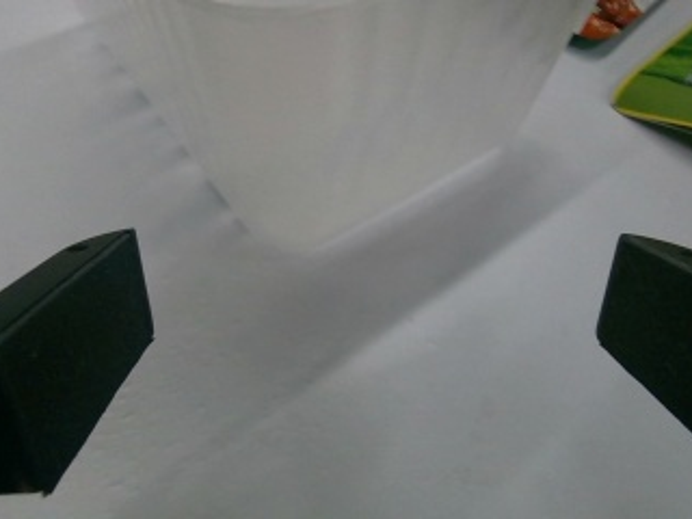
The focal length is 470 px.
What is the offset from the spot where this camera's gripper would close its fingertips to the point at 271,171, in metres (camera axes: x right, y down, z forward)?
(-0.030, -0.027, 0.024)

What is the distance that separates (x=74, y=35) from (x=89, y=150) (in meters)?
0.102

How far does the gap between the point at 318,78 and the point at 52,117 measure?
0.563 ft

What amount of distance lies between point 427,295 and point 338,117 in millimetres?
70

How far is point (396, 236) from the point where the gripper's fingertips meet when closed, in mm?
69

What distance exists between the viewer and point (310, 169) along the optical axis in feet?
0.451

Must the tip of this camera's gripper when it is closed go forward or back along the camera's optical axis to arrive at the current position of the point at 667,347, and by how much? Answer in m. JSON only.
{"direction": "back", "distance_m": 0.032}

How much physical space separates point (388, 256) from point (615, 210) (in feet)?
0.315

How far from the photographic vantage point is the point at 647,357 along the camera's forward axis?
8.4 centimetres

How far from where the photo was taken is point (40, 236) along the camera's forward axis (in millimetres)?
178

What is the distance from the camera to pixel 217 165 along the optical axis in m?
0.168

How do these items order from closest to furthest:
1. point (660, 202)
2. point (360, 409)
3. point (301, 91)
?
1. point (301, 91)
2. point (360, 409)
3. point (660, 202)

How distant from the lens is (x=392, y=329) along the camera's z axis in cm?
15.6

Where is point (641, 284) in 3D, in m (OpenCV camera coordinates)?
(0.053, 0.005, 0.085)

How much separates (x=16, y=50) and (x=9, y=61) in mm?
11

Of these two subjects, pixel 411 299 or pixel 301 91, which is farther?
pixel 411 299

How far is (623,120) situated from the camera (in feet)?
0.729

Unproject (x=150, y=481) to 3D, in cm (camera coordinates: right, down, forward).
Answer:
(-5.4, 6.1, 12.8)

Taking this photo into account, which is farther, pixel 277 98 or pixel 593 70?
pixel 593 70

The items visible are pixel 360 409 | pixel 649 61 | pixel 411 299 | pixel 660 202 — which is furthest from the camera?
pixel 649 61

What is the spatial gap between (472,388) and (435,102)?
89 millimetres

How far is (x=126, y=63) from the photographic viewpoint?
8.87 inches

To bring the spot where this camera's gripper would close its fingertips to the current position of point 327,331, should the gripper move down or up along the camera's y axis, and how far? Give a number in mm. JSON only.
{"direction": "down", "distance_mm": 22}

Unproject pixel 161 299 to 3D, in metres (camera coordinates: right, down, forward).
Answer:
(-0.064, 0.014, 0.162)

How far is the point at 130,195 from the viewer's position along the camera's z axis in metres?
0.190

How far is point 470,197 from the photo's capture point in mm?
191

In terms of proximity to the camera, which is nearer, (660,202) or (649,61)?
(660,202)
